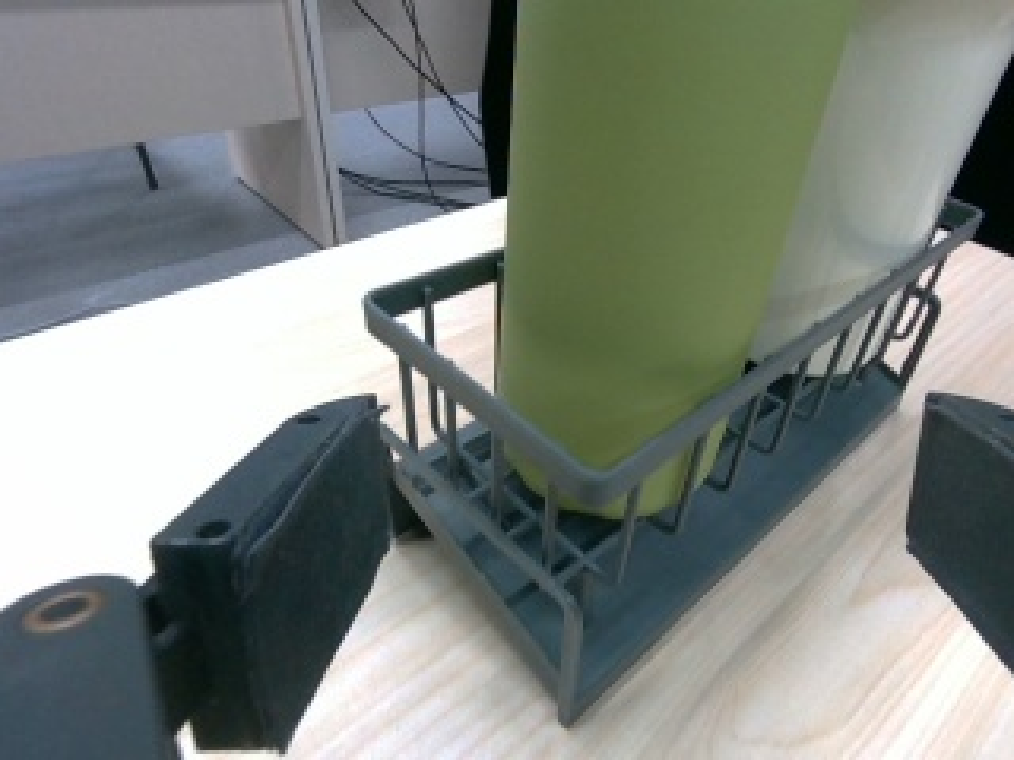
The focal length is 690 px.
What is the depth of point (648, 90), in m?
0.127
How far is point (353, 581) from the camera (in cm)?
8.6
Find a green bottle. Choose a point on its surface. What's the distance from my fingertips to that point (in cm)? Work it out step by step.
Where the fingertips would meet: at (658, 419), depth ≈ 11.2 cm
Green bottle: at (673, 90), depth ≈ 12.6 cm
Ahead = object depth - fingertip depth = 12.6 - 11.2 = 1.4 cm
Right of the fingertips ≈ 0.4 cm
Down from the fingertips ≈ -6.0 cm
Straight-line distance = √(ahead² + right² + down²) = √(1.4² + 0.4² + (-6.0)²) = 6.2 cm
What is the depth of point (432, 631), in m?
0.220
